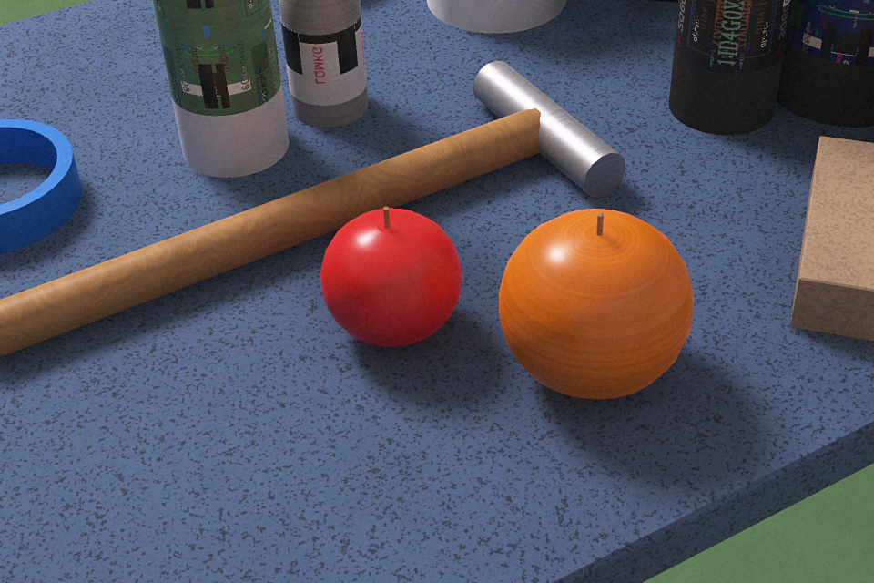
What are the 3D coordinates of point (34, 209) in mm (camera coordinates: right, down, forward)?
(-206, -42, 662)

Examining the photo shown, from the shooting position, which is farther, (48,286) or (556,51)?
(556,51)

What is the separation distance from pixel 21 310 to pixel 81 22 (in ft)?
1.035

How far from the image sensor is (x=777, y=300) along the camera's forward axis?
2.030ft

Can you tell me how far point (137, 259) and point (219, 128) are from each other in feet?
0.342

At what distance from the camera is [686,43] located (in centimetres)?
70.4

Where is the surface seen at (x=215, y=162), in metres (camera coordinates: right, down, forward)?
(-0.121, -0.070, 0.705)

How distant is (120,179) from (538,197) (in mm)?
230

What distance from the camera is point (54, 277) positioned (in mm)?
651

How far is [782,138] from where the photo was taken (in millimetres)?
720

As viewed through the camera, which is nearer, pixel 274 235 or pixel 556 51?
pixel 274 235

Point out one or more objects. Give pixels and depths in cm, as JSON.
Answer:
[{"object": "hammer", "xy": [321, 209], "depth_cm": 65.1}]

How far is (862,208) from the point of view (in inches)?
24.43

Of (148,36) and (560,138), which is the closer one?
(560,138)

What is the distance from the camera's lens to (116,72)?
0.799 metres

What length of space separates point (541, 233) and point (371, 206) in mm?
139

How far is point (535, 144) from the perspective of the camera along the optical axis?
0.700 meters

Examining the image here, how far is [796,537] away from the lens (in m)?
1.597
